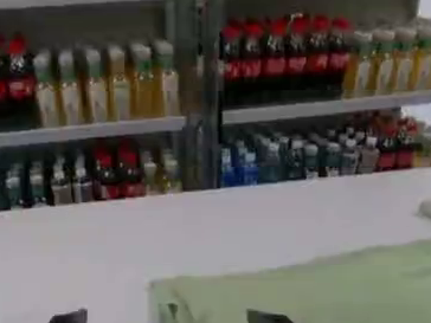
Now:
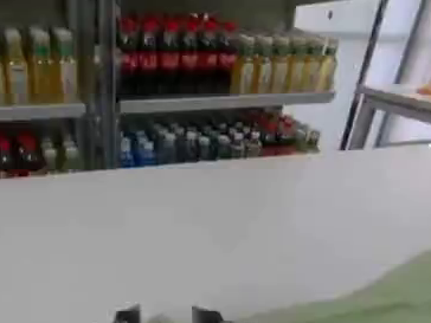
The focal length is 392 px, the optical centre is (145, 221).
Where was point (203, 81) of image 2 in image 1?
[311, 85]
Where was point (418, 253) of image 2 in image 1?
out of view
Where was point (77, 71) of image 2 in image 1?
[178, 84]
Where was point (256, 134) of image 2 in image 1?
[372, 139]
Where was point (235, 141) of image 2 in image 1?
[347, 148]
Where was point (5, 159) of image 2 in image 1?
[107, 173]
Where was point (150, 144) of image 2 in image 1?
[252, 155]
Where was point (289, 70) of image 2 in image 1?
[414, 66]
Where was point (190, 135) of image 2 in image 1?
[295, 144]
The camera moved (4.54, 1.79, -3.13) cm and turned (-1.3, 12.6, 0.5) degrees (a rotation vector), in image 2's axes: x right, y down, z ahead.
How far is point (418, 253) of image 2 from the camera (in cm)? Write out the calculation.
Same point in image 1: out of view, so can't triangulate
Depth ≈ 42.3 cm
